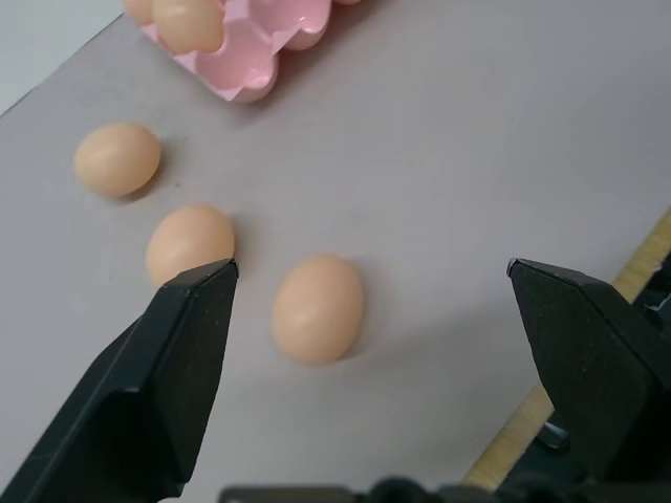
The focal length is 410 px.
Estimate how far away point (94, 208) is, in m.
0.255
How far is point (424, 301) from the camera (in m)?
0.184
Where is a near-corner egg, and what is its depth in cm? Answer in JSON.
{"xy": [194, 236], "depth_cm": 19.3}
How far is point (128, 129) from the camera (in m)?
0.232
